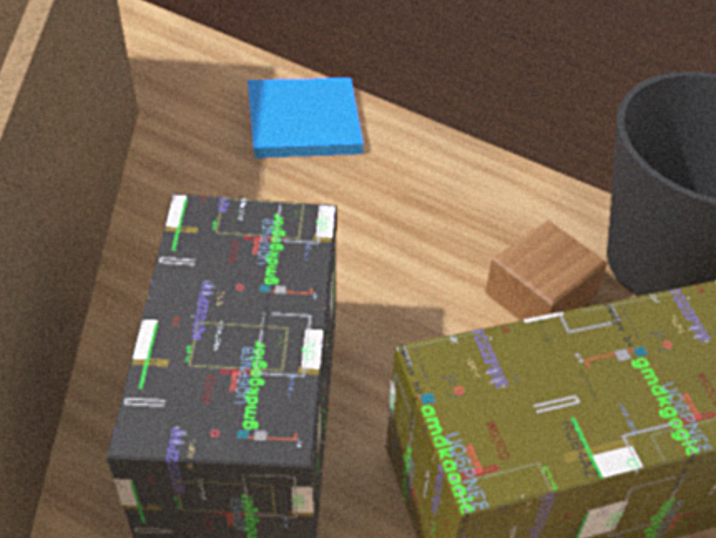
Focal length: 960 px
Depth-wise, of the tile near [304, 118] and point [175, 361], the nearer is point [175, 361].
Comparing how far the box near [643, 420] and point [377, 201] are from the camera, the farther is point [377, 201].
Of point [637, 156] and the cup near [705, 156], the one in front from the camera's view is point [637, 156].
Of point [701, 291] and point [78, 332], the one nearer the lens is point [701, 291].
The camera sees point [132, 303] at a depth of 18 inches.
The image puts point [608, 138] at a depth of 70 inches.
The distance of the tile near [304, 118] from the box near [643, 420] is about 11 inches.
